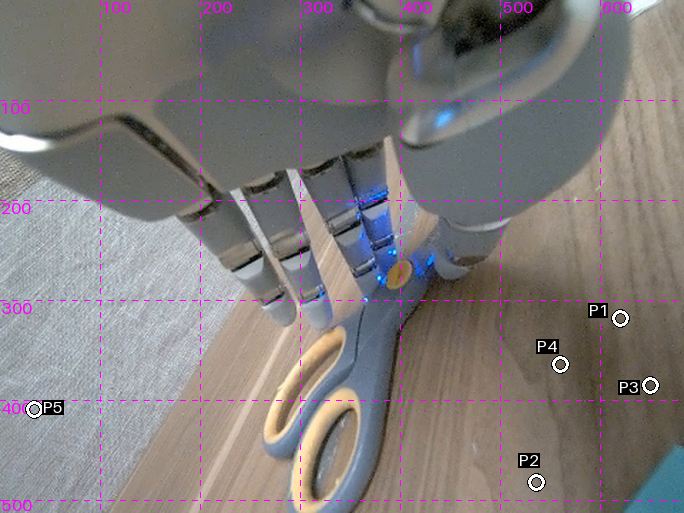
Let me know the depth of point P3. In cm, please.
6.7

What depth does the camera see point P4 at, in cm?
8.1

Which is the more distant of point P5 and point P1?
point P5

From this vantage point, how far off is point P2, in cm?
7.1

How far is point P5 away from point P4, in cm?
40.7

